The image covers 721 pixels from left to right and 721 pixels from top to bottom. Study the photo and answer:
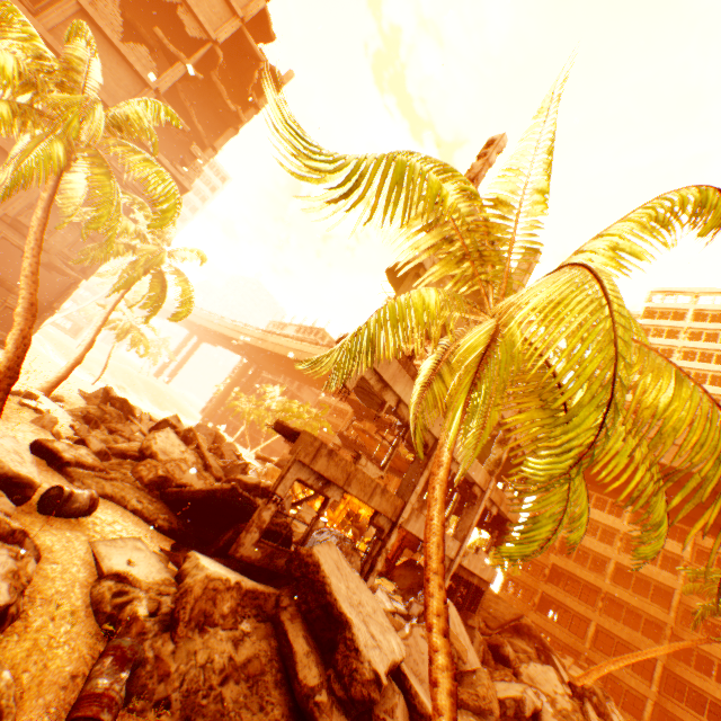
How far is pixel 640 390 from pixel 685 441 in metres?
0.65

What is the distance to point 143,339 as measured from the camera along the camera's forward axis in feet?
116

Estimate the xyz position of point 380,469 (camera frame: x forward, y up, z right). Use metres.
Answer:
(10.68, -3.22, 0.58)

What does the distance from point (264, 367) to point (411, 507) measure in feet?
212

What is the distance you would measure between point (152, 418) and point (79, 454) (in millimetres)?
14343

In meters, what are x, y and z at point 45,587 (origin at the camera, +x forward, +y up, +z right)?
(5.39, -3.39, -4.70)

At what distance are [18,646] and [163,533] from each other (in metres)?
5.09

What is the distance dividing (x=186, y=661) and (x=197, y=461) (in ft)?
27.8

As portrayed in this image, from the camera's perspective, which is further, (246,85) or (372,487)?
(246,85)

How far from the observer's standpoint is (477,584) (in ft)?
54.9

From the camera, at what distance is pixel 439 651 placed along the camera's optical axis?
4.06 metres

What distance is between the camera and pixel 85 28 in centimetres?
950

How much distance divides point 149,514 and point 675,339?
5756 cm

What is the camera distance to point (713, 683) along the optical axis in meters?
31.5

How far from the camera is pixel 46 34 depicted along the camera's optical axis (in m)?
20.2

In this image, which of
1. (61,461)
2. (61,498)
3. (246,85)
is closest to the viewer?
(61,498)

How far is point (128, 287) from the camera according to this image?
18.6m

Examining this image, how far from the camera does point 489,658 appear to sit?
14016 mm

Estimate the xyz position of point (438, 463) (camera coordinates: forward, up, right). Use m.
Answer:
(4.75, -1.36, 1.03)

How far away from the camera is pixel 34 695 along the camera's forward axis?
4312 millimetres

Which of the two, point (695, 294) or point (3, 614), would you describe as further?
point (695, 294)

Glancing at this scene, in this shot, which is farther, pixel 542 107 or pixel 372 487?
pixel 372 487

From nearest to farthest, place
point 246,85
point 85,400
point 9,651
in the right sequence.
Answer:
point 9,651
point 85,400
point 246,85
